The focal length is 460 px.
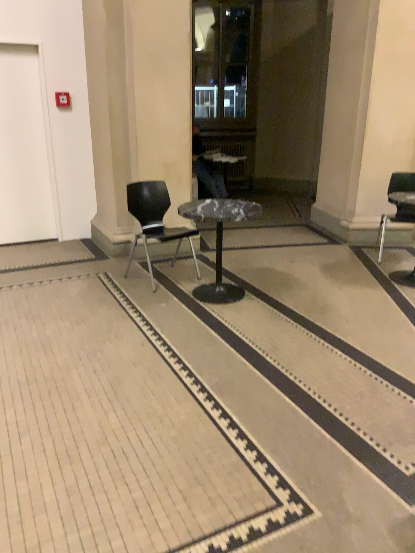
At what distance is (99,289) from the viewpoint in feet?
12.3

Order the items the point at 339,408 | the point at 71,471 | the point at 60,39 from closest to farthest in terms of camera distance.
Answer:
the point at 71,471, the point at 339,408, the point at 60,39

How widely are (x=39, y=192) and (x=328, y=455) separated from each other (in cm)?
413

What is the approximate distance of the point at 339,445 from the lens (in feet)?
6.70

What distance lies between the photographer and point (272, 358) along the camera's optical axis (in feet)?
9.04

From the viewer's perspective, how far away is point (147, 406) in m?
2.31

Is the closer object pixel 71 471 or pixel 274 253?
pixel 71 471

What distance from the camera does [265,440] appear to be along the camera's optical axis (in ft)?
6.75

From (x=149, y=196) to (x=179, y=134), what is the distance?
80cm

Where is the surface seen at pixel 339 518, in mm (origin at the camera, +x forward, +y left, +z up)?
(1680, -485, -907)

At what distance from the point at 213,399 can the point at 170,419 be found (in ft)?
0.85

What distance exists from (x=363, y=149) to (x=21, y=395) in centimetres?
414

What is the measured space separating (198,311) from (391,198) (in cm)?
239

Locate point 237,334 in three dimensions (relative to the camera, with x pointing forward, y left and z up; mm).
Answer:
(3041, -206, -426)

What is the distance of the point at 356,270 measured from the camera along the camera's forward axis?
425 cm

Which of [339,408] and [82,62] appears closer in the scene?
[339,408]

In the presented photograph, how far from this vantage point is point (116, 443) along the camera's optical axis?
2.06 m

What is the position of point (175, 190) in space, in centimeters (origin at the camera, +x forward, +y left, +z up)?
(456, 31, 80)

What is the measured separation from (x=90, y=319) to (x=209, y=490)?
68.2 inches

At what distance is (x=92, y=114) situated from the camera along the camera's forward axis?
4.43m

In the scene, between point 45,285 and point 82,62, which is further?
point 82,62

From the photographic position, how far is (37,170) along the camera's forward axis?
4.90m

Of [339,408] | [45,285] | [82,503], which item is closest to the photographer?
[82,503]
